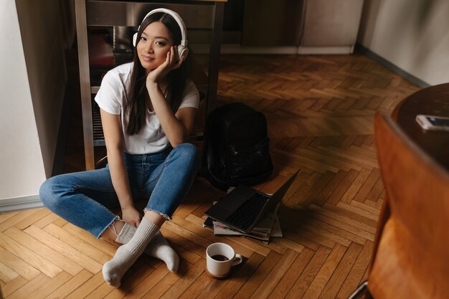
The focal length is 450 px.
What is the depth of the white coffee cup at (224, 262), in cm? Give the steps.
Endpoints: (206, 260), (243, 260)
Actual size ≈ 12.0 cm
Size in pixels = 243 - 206 = 37 px
Distance = focal length × actual size / size in pixels = 450 × 12.0 / 37 = 145.9 cm
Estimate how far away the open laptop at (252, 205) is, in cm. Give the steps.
Endpoints: (230, 228), (299, 170)
Actual size ≈ 34.1 cm
Size in pixels = √((299 - 230)² + (228 - 170)²) = 90 px
Distance = focal length × actual size / size in pixels = 450 × 34.1 / 90 = 170.5 cm
